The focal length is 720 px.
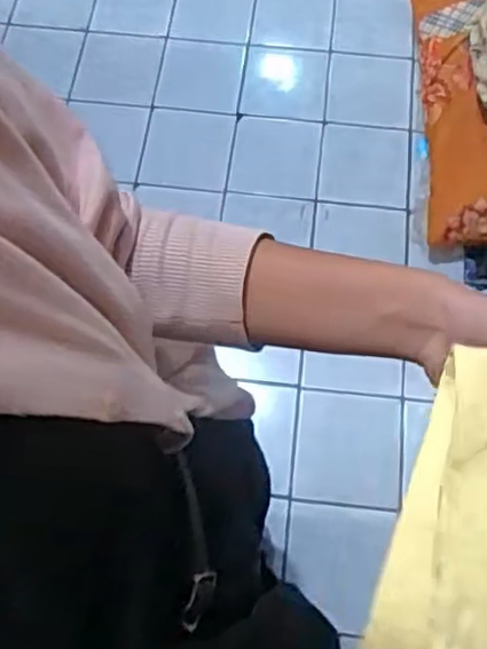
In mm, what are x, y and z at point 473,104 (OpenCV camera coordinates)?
(479, -456, 1421)

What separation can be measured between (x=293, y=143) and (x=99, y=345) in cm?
134.8

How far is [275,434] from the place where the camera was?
140.6 centimetres

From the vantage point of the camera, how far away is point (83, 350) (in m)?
0.300

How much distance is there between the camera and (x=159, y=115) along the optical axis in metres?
1.589

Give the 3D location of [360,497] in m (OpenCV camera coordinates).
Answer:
(0.219, 0.305, 1.414)

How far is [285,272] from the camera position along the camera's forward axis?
1.365 ft

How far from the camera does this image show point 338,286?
405 millimetres

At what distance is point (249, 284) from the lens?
419 mm

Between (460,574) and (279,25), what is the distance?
1549mm

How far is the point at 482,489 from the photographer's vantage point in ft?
1.065

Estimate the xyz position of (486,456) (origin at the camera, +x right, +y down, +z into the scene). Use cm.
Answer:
(10.7, 5.5, 32.9)

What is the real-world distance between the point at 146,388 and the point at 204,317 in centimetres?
8.3

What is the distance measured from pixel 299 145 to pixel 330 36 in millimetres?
303

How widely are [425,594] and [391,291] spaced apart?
14.4 cm

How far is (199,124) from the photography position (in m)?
1.591

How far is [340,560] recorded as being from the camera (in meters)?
1.329
